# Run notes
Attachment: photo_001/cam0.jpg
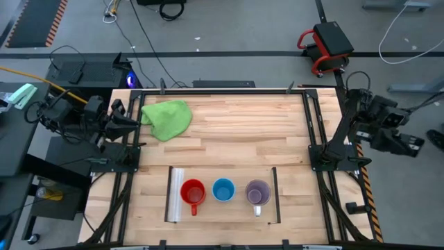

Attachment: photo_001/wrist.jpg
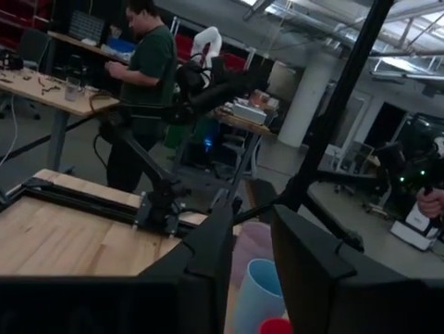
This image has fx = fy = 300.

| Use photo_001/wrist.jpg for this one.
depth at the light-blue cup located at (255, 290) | 395 mm |
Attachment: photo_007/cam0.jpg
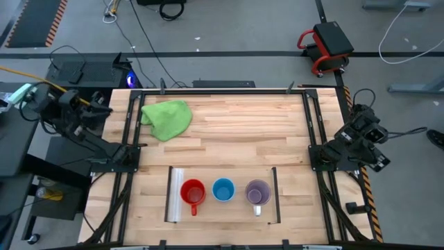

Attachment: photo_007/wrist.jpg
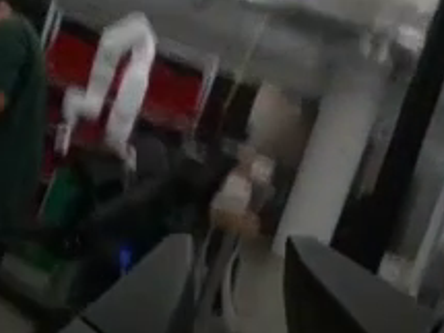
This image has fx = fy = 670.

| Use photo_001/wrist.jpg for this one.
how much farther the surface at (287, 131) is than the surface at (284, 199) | 4439 mm |
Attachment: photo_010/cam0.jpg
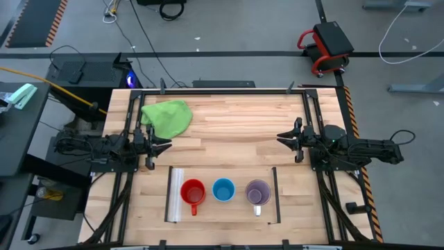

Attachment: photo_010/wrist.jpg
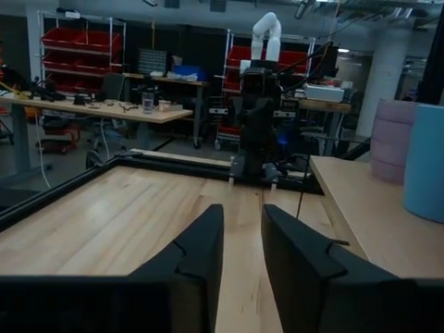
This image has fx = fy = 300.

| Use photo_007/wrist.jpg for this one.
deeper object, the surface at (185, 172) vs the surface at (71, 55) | the surface at (71, 55) |
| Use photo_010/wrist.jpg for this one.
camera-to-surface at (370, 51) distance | 4741 mm |
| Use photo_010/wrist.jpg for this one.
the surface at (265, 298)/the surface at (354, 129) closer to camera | the surface at (265, 298) |
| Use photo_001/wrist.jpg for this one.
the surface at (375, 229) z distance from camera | 4154 mm |
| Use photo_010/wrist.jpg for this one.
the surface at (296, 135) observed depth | 2875 mm |
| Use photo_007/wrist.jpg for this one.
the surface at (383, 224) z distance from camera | 883 mm |
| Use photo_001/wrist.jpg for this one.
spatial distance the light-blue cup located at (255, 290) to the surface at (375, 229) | 4373 mm |
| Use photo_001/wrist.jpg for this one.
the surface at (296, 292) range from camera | 82 mm |
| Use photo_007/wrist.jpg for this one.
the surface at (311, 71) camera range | 5046 mm |
